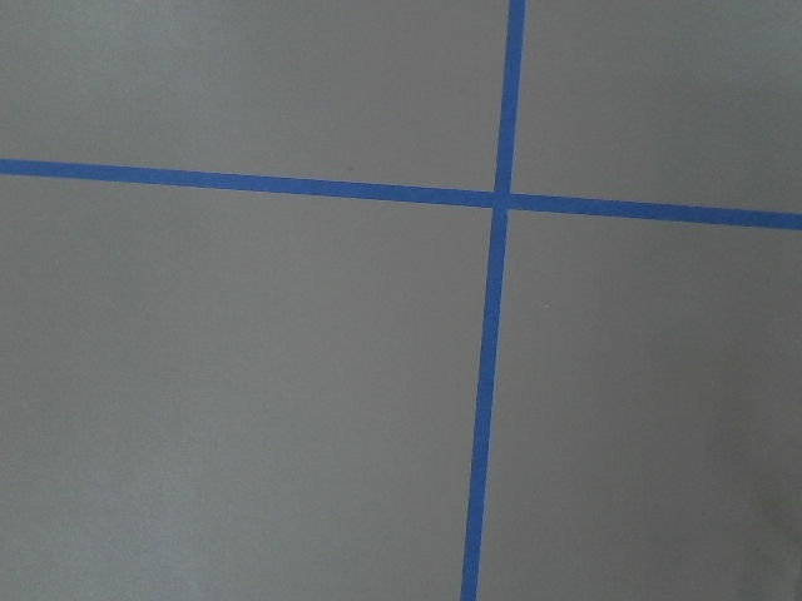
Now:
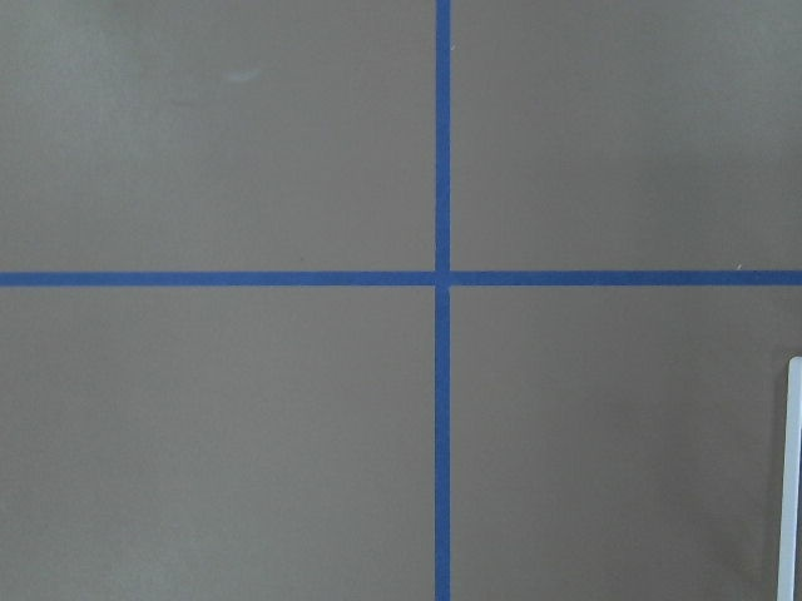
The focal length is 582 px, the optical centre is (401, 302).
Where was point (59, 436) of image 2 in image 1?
[85, 336]
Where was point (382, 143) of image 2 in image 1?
[448, 46]
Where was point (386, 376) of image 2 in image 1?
[432, 300]
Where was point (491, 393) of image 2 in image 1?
[542, 327]
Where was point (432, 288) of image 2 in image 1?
[489, 210]
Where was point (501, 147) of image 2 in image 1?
[578, 60]
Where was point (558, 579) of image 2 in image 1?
[593, 521]
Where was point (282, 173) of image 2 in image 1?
[336, 72]
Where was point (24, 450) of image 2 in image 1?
[48, 348]
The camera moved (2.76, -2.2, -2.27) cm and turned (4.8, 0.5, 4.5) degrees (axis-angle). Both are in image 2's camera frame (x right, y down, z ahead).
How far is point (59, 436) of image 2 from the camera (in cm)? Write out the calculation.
Same point in image 1: (85, 336)
Lens distortion: small
Without the rotation = (85, 336) rotated by (-4.8, -0.5, -4.5) degrees = (81, 411)
Parallax in y = 411 - 436 = -25 px
Pixels from centre = 411 - 302 = 109 px
Depth = (focal length × move down - pixels from centre × move ahead) / parallax = (582 × (-2.2) - 109 × (-2.27)) / (-25) = (-1280.4 - (-247.43)) / (-25) = -1032.97 / (-25) = 41.3 cm
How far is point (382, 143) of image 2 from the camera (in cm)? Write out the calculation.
Same point in image 1: (448, 46)
Lens distortion: small
Without the rotation = (448, 46) rotated by (-4.8, -0.5, -4.5) degrees = (424, 100)
Parallax in y = 100 - 143 = -43 px
Pixels from centre = 100 - 302 = -202 px
Depth = (focal length × move down - pixels from centre × move ahead) / parallax = (582 × (-2.2) - (-202) × (-2.27)) / (-43) = (-1280.4 - 458.54) / (-43) = -1738.94 / (-43) = 40.4 cm
